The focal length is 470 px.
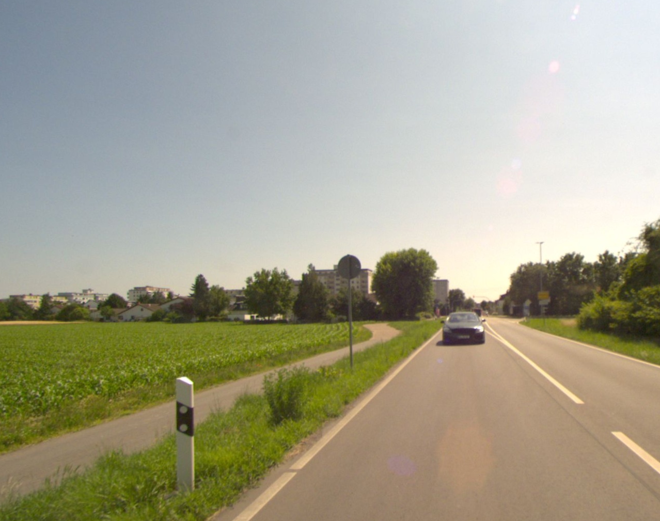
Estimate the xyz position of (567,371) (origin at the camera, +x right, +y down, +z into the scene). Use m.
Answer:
(6.05, 2.78, 10.66)

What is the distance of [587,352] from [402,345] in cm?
737

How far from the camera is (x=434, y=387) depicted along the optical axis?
31.3ft

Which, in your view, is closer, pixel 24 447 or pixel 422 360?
pixel 24 447

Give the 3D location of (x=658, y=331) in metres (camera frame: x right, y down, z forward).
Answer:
(12.43, 2.57, 15.12)

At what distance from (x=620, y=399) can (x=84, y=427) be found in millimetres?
10838

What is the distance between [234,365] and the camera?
62.8 feet

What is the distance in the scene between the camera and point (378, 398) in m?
8.83

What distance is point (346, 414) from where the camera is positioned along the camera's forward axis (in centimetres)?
764

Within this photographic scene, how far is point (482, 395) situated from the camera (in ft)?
27.1

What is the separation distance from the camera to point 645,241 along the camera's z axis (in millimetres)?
19623

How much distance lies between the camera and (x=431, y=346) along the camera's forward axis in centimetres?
1996

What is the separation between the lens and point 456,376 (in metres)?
10.9

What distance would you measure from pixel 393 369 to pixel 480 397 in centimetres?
456

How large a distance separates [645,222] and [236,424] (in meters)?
21.8

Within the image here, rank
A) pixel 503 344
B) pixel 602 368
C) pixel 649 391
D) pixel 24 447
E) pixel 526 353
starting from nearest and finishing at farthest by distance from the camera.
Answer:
1. pixel 649 391
2. pixel 24 447
3. pixel 602 368
4. pixel 526 353
5. pixel 503 344

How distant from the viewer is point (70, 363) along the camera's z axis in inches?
1189

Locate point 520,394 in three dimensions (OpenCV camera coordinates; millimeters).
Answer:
(3600, 2506, 8087)

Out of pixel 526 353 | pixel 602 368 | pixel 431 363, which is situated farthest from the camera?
pixel 526 353

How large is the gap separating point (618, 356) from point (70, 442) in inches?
572

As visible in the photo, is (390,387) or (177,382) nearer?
(390,387)

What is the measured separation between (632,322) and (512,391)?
1331cm
